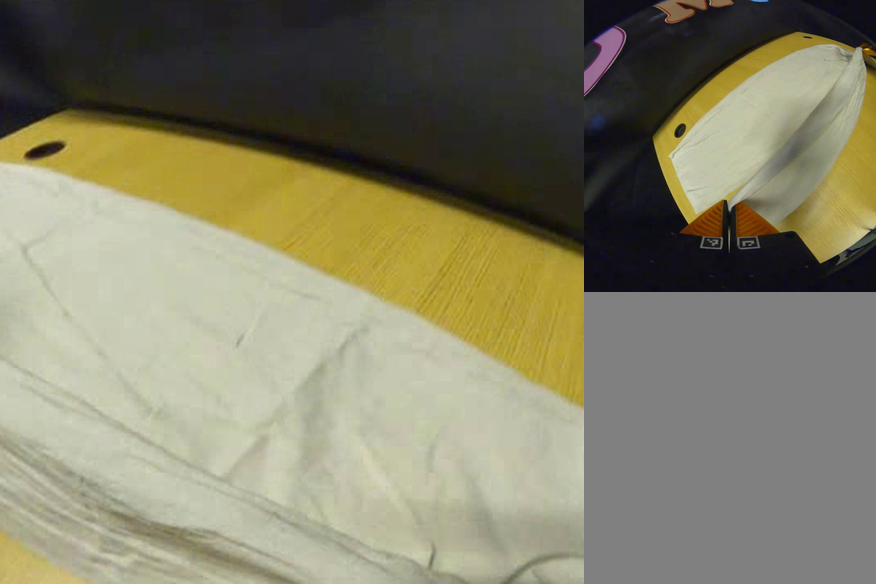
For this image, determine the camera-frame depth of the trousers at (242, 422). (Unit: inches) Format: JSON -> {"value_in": 11.7}
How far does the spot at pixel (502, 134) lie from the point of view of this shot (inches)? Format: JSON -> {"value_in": 16.9}
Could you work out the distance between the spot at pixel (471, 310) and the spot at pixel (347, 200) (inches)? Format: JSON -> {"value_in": 7.8}
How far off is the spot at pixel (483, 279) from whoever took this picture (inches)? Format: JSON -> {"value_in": 17.0}
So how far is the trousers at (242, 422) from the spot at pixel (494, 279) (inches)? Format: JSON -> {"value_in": 10.5}
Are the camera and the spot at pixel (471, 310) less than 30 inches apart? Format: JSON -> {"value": true}
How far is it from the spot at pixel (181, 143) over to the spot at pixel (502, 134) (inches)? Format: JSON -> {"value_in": 14.6}
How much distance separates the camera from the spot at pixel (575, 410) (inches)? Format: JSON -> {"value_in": 12.1}
